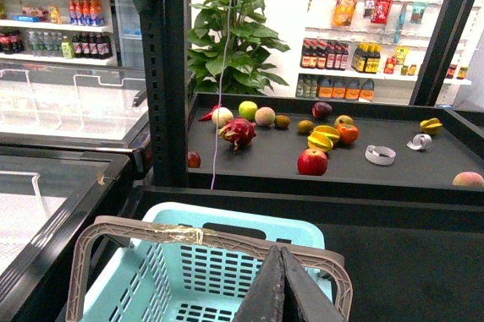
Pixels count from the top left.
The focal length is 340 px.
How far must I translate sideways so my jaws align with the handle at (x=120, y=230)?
5.3 inches to the left

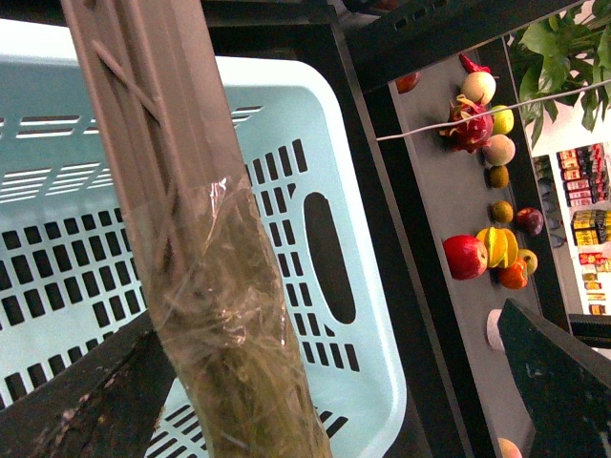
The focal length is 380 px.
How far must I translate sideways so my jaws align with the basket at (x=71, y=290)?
8.0 inches to the left

